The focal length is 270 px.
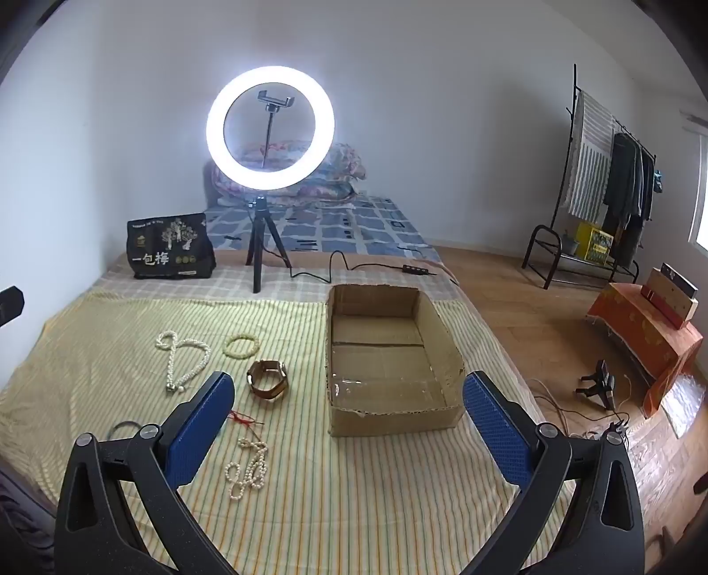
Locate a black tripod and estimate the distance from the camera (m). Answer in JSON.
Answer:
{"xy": [270, 128], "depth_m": 0.443}

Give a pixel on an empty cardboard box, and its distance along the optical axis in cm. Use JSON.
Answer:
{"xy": [390, 418], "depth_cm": 26.6}

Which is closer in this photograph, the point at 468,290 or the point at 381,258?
the point at 381,258

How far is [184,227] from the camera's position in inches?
21.09

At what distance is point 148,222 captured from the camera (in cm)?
51.4

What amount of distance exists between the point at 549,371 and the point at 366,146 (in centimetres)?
159.5

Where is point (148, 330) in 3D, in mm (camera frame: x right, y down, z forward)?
(-366, 67, 398)

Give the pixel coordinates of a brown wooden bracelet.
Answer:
[267,381]

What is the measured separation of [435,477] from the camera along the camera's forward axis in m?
0.247

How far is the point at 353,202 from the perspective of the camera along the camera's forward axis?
57.09 inches

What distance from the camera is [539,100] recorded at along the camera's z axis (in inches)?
49.76

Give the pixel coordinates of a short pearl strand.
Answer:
[250,467]

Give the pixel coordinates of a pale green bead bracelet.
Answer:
(241, 346)

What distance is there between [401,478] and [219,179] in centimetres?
133.9

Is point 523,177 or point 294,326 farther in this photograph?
point 523,177

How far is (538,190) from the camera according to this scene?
1.654 meters

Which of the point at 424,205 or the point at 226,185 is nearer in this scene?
the point at 226,185

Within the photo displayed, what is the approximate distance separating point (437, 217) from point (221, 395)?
6.380 feet

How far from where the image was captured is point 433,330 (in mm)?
424

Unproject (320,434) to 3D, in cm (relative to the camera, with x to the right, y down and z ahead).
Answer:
(-3.4, 16.8, 29.5)

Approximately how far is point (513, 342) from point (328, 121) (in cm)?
107.6

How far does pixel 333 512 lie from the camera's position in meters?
0.210

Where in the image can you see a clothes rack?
(611,186)
